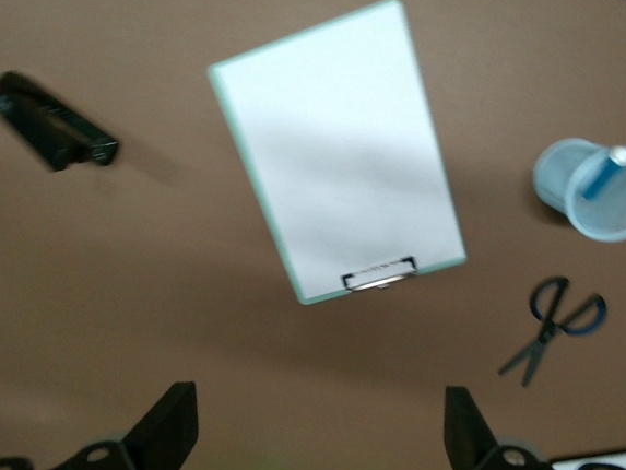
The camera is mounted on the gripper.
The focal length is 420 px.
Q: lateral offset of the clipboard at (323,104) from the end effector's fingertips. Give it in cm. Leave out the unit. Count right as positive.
-1.8
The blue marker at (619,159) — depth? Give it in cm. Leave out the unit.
36.7
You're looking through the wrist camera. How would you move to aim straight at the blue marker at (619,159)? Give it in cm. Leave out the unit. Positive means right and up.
[24.8, 10.8]
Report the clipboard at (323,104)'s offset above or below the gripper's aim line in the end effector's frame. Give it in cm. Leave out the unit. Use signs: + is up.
17.8
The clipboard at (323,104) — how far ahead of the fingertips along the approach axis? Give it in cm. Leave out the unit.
33.9
